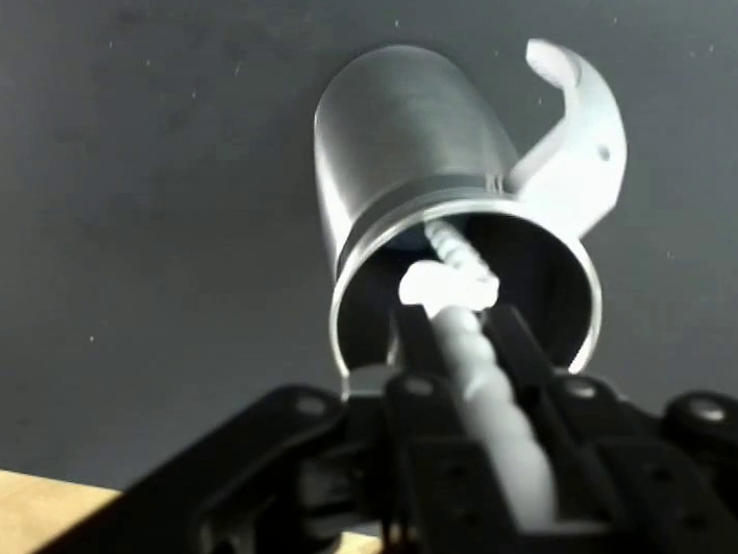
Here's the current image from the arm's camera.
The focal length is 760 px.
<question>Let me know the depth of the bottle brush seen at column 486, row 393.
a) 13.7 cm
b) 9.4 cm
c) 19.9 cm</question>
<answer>a)</answer>
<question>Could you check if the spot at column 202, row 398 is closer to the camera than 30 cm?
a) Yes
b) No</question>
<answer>b)</answer>
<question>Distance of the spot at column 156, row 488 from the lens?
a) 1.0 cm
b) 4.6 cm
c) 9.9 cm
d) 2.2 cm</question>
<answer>c)</answer>
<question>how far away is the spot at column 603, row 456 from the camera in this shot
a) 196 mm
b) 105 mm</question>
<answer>b)</answer>
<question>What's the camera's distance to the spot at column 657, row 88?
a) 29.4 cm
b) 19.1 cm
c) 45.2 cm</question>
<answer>c)</answer>
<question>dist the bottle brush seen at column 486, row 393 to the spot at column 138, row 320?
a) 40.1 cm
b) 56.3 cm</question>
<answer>a)</answer>
